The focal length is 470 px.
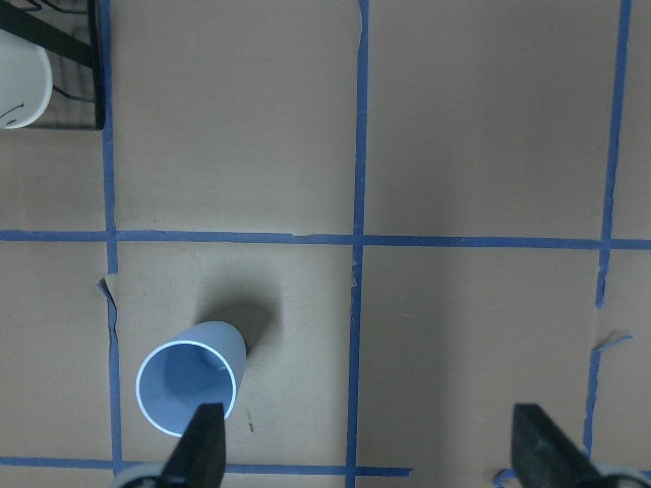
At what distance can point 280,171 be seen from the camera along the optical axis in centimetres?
45.6

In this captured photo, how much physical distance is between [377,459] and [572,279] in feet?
0.877

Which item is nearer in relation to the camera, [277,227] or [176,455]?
[176,455]

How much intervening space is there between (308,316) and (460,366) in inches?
6.34

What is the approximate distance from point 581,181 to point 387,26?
0.778 feet

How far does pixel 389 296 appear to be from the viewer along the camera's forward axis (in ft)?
1.537

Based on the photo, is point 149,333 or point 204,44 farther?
point 149,333

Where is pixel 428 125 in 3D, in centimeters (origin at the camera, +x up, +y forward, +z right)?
(11.5, 45.0, 9.6)

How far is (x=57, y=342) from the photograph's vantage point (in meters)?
0.476

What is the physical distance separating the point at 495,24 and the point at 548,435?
0.419 meters

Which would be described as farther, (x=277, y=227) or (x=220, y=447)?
(x=277, y=227)

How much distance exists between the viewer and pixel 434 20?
1.441 feet

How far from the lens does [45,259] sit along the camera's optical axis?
46.7 centimetres

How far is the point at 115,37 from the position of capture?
1.452ft

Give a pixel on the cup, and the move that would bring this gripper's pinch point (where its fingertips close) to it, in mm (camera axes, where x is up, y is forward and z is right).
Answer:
(193, 379), offset (-71, 291, -141)

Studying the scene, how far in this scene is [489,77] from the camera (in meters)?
0.445

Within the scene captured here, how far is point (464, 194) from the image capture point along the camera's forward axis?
457 millimetres

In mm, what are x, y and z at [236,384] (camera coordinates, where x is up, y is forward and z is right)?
(-113, 384, -75)
